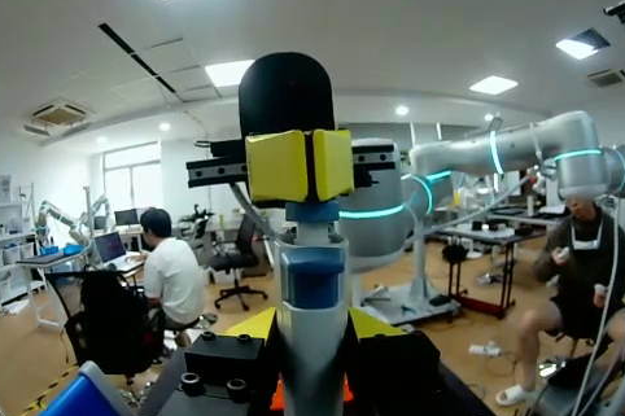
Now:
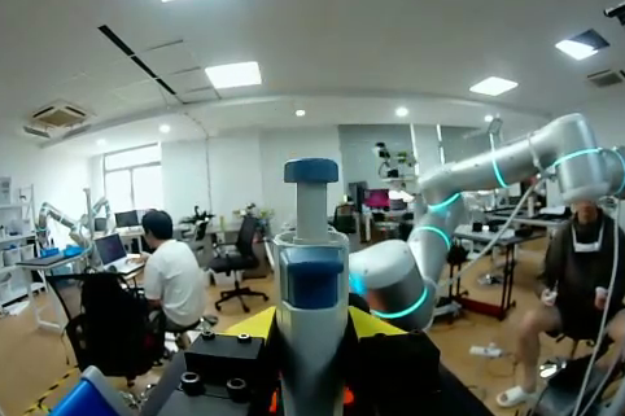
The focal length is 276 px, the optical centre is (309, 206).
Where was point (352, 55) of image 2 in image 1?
[351, 53]
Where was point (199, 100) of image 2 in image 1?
[198, 98]
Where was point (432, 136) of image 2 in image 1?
[432, 135]
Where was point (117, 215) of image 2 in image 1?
[116, 214]
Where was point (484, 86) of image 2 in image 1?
[484, 85]
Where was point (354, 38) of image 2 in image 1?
[354, 36]
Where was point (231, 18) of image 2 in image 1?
[231, 17]
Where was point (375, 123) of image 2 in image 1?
[375, 122]
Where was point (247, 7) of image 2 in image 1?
[246, 5]
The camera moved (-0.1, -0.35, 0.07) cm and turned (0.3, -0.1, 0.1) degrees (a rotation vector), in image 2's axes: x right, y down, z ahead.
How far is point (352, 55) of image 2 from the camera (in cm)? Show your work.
In image 1: (351, 53)
Lens distortion: too large to triangulate
Estimated depth: about 269.0 cm
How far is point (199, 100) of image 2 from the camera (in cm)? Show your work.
In image 1: (198, 98)
Lens distortion: too large to triangulate
Estimated depth: about 352.0 cm
